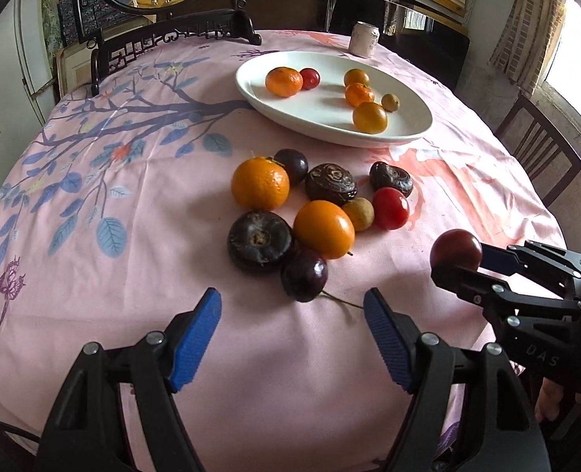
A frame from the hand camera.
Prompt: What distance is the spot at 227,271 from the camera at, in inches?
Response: 5.9 inches

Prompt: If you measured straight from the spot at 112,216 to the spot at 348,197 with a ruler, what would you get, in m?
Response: 0.190 metres

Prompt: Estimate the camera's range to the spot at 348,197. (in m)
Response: 0.173 metres

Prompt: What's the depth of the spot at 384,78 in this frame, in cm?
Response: 30.2 centimetres

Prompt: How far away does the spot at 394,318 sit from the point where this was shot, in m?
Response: 0.087 metres

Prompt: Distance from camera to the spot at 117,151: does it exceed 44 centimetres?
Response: no

